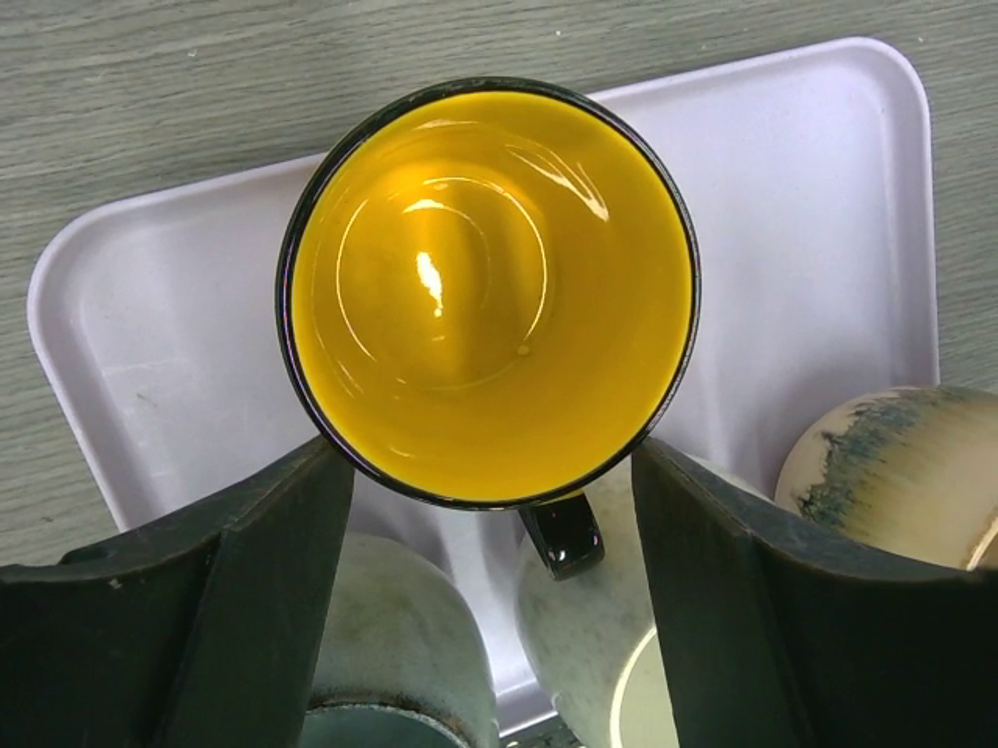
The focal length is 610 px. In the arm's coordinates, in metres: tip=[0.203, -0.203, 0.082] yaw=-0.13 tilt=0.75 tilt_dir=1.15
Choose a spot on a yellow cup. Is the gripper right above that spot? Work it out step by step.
Yellow cup: pixel (490, 279)
Where the gripper would land: (479, 434)
Offset right in the picture ~ 0.013 m
Offset up in the picture ~ 0.040 m
Picture right, in the arm's axes = (cos(yaw), sin(yaw)) = (cos(-0.13), sin(-0.13)) = (0.992, -0.130)
Picture up, in the arm's axes = (-sin(yaw), cos(yaw)) = (0.130, 0.992)
Move = offset right * picture right + offset up * picture up = 0.013 * (0.992, -0.130) + 0.040 * (0.130, 0.992) = (0.018, 0.038) m
Target = tip + move = (0.203, -0.203) + (0.018, 0.038) = (0.221, -0.165) m
Distance to move = sqrt(0.018**2 + 0.038**2) = 0.042 m
Lined up (within 0.02 m)? 0.042 >= 0.02, so no
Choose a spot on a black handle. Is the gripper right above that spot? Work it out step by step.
Black handle: pixel (563, 529)
Where the gripper would land: (479, 434)
Offset right in the picture ~ 0.019 m
Offset up in the picture ~ -0.022 m
Picture right, in the arm's axes = (cos(yaw), sin(yaw)) = (cos(-0.13), sin(-0.13)) = (0.992, -0.130)
Picture up, in the arm's axes = (-sin(yaw), cos(yaw)) = (0.130, 0.992)
Move = offset right * picture right + offset up * picture up = 0.019 * (0.992, -0.130) + (-0.022) * (0.130, 0.992) = (0.016, -0.024) m
Target = tip + move = (0.203, -0.203) + (0.016, -0.024) = (0.219, -0.227) m
Distance to move = sqrt(0.016**2 + (-0.024)**2) = 0.029 m
Lined up (within 0.02 m)? 0.029 >= 0.02, so no
